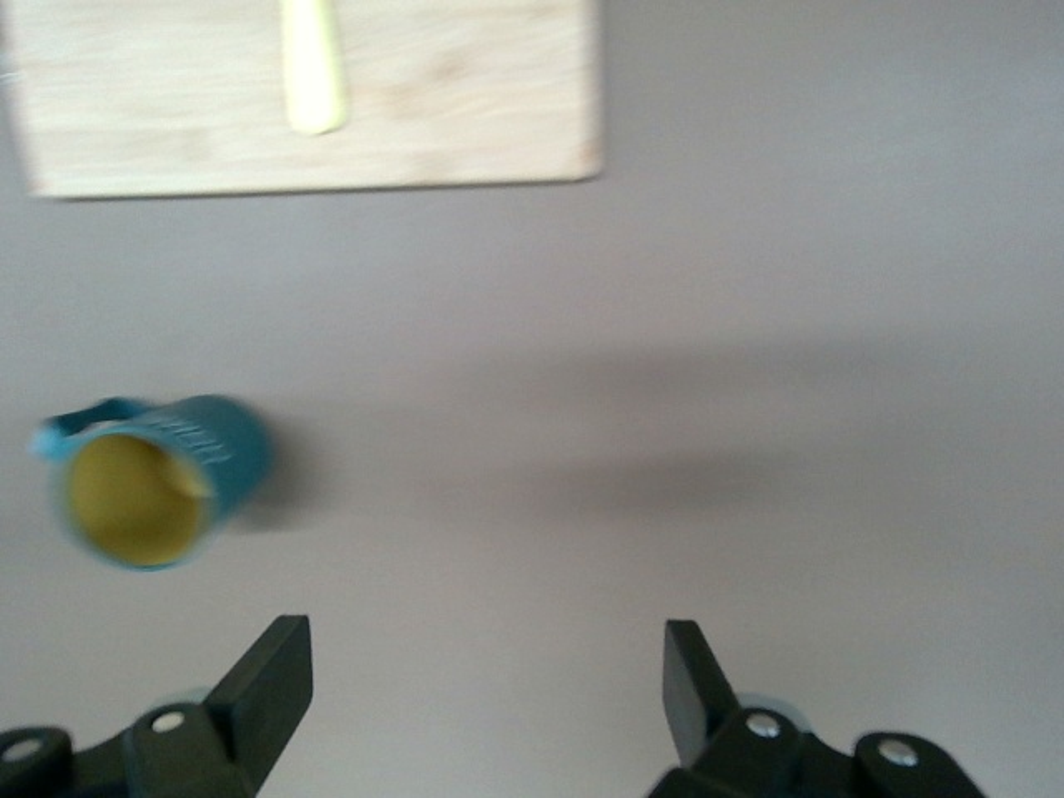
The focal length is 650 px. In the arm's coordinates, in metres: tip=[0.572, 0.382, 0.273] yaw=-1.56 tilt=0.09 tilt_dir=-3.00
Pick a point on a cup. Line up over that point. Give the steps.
Cup: pixel (150, 477)
Where the gripper would land: (511, 408)
Error right in the picture ≈ -0.241 m
Error up in the picture ≈ -0.040 m
Picture right, in the arm's axes = (cos(yaw), sin(yaw)) = (cos(-1.56), sin(-1.56)) = (0.011, -1.000)
Picture up, in the arm's axes = (-sin(yaw), cos(yaw)) = (1.000, 0.011)
Move = error right * picture right + error up * picture up = -0.241 * (0.011, -1.000) + (-0.040) * (1.000, 0.011) = (-0.043, 0.241) m
Goal = tip + move = (0.572, 0.382) + (-0.043, 0.241) = (0.529, 0.623) m
Distance to move = sqrt((-0.043)^2 + 0.241^2) = 0.245 m
Lined up to begin with (within 0.02 m)? 0.245 >= 0.02, so no
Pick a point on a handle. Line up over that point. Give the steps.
Handle: pixel (316, 103)
Where the gripper would land: (511, 408)
Error right in the picture ≈ -0.111 m
Error up in the picture ≈ 0.189 m
Picture right, in the arm's axes = (cos(yaw), sin(yaw)) = (cos(-1.56), sin(-1.56)) = (0.011, -1.000)
Picture up, in the arm's axes = (-sin(yaw), cos(yaw)) = (1.000, 0.011)
Move = error right * picture right + error up * picture up = -0.111 * (0.011, -1.000) + 0.189 * (1.000, 0.011) = (0.188, 0.113) m
Goal = tip + move = (0.572, 0.382) + (0.188, 0.113) = (0.760, 0.495) m
Distance to move = sqrt(0.188^2 + 0.113^2) = 0.219 m
Lined up to begin with (within 0.02 m)? 0.219 >= 0.02, so no
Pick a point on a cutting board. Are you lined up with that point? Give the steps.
Cutting board: pixel (142, 98)
Where the gripper would land: (511, 408)
Error right in the picture ≈ -0.215 m
Error up in the picture ≈ 0.194 m
Picture right, in the arm's axes = (cos(yaw), sin(yaw)) = (cos(-1.56), sin(-1.56)) = (0.011, -1.000)
Picture up, in the arm's axes = (-sin(yaw), cos(yaw)) = (1.000, 0.011)
Move = error right * picture right + error up * picture up = -0.215 * (0.011, -1.000) + 0.194 * (1.000, 0.011) = (0.192, 0.217) m
Goal = tip + move = (0.572, 0.382) + (0.192, 0.217) = (0.764, 0.599) m
Distance to move = sqrt(0.192^2 + 0.217^2) = 0.290 m
Lined up (within 0.02 m)? 0.290 >= 0.02, so no
